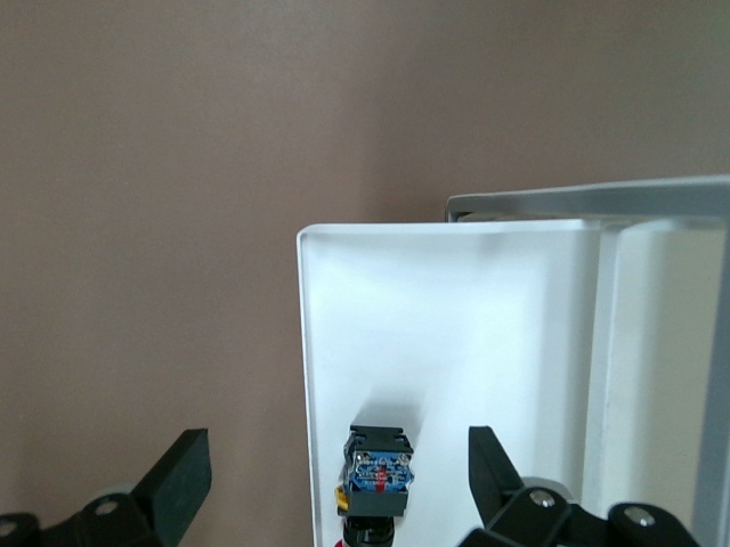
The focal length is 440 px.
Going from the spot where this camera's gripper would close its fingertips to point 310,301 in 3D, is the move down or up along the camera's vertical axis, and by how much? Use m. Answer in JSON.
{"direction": "up", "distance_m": 0.045}

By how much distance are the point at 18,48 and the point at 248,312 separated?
0.265 m

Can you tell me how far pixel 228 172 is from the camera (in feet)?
1.206

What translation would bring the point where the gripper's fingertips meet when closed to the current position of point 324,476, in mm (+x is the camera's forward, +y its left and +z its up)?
(98, 15, -60)

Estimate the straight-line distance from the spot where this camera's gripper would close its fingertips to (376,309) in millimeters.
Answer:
95

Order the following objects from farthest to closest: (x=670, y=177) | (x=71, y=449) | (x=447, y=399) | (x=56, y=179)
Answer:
(x=670, y=177)
(x=71, y=449)
(x=56, y=179)
(x=447, y=399)

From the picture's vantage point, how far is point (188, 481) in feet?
0.432

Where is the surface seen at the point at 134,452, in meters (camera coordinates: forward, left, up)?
(0.398, 0.213, -0.162)

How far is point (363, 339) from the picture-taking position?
250 millimetres

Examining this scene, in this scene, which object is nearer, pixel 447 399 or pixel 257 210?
pixel 447 399

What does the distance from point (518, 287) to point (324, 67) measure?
244mm

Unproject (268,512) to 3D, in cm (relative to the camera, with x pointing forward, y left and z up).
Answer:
(42.8, 9.7, -23.2)

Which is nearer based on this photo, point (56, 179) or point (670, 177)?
point (56, 179)

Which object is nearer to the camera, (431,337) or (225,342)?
(431,337)

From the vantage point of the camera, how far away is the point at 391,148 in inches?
15.09

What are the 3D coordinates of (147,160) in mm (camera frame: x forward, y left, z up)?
(357, 179, 94)

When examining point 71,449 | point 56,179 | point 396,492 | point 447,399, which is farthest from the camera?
point 71,449

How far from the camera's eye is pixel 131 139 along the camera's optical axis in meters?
0.353

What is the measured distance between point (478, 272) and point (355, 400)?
0.335 feet

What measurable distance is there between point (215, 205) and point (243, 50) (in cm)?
12.7

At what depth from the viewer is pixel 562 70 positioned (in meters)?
0.391

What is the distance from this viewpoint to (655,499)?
35.5 centimetres

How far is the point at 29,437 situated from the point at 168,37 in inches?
14.19

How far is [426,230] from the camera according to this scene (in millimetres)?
241

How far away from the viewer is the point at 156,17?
1.117 ft

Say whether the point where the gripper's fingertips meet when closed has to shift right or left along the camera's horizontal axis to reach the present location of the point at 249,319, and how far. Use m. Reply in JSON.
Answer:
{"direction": "left", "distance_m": 0.094}

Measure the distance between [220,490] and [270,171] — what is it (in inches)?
11.88
